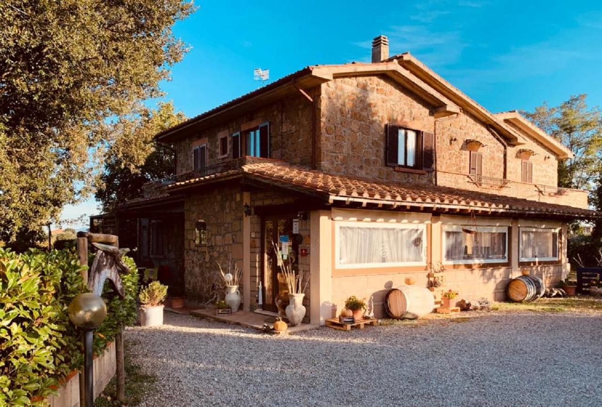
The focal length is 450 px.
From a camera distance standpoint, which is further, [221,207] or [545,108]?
[545,108]

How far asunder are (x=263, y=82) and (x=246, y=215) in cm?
850

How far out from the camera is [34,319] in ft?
10.9

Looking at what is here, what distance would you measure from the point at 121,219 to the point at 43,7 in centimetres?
1047

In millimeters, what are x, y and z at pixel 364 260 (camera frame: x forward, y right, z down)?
(9977, 1420, 1263)

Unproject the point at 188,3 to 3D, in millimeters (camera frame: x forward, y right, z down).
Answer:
(13617, -3426, -6072)

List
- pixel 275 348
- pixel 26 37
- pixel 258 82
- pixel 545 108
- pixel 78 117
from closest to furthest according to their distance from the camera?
pixel 275 348
pixel 26 37
pixel 78 117
pixel 258 82
pixel 545 108

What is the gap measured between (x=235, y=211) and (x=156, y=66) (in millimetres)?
6229

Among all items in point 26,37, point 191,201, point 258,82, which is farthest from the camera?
point 258,82

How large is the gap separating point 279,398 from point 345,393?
2.60 feet

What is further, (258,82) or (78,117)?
(258,82)

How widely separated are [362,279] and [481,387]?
14.7ft

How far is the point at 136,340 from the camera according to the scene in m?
7.91

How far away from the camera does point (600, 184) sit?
2039 centimetres

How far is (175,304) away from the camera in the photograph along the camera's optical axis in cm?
1211

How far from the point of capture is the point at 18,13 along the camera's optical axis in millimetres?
9047

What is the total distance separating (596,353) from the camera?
725 cm

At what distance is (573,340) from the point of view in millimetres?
8180

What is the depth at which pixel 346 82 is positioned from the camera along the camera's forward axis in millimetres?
12102

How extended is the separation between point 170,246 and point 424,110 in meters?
10.4

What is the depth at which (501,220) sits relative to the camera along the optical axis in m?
13.1

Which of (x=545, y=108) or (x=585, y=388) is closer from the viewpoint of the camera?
(x=585, y=388)

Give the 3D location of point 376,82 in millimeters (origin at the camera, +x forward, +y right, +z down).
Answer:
(12891, 2160, -3501)
